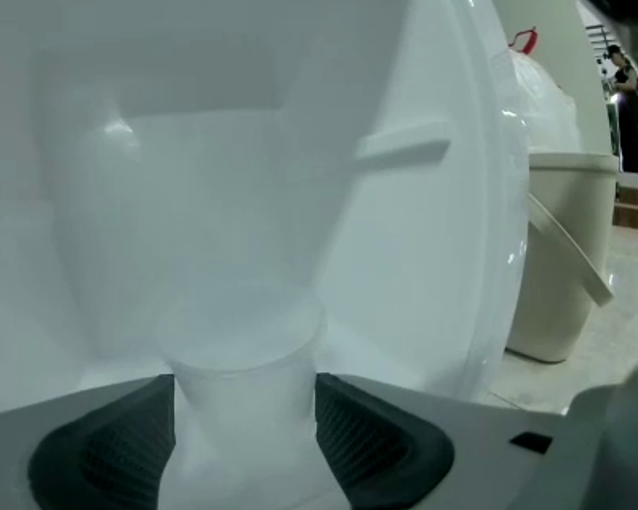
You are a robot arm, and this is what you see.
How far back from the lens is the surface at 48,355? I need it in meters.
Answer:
about 0.083 meters
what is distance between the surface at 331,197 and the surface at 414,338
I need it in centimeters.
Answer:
about 10.5 centimeters
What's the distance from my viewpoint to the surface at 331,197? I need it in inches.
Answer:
about 6.7 inches
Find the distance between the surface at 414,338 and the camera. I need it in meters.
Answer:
about 0.142 meters
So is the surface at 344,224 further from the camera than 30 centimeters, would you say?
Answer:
no
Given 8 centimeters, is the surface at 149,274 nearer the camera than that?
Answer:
no
